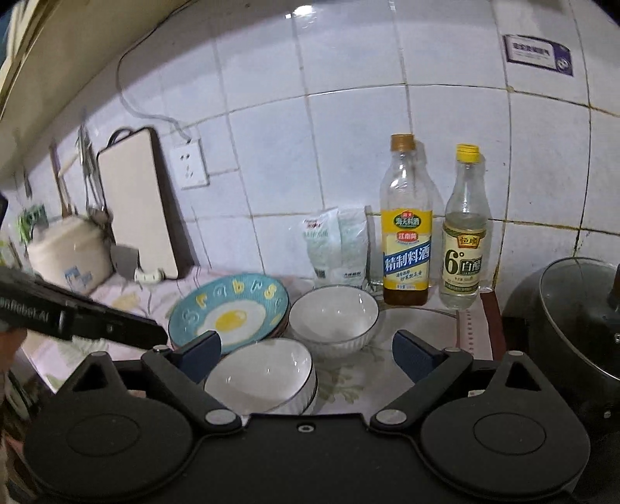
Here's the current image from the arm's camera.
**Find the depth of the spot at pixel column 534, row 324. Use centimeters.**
27.1

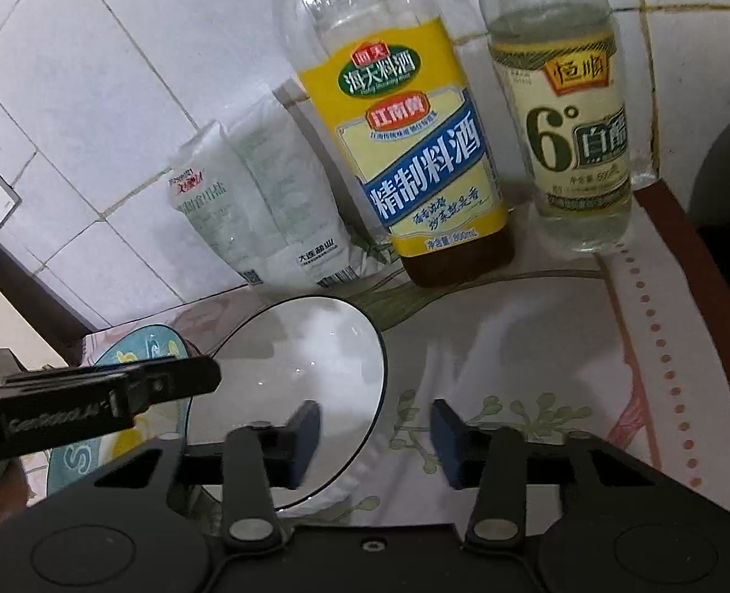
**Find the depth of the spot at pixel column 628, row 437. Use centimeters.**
15.7

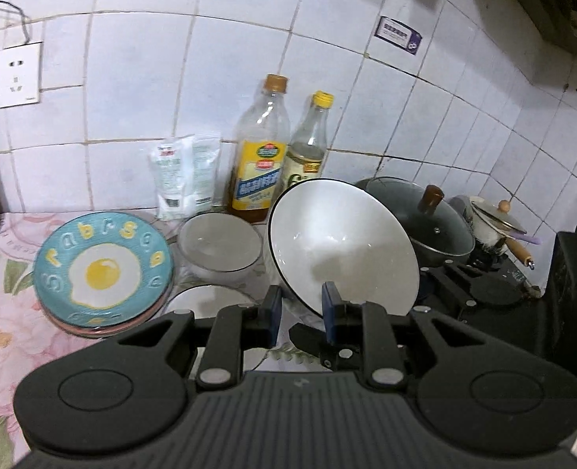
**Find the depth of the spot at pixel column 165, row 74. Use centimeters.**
35.6

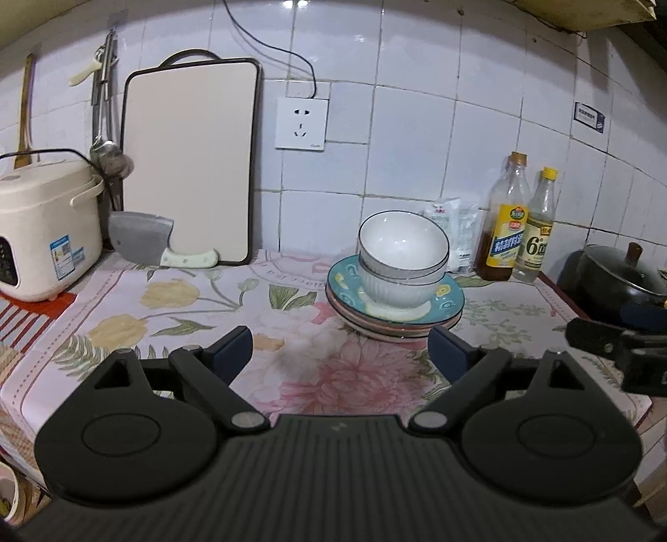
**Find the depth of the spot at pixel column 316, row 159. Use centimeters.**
53.3

